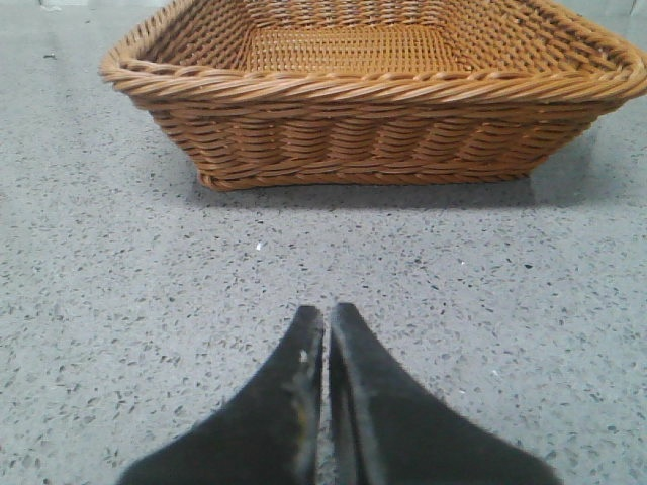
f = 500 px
Input: Is the brown wicker basket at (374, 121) within a radius of 0.2 meters around the gripper fingertips?
Output: Yes.
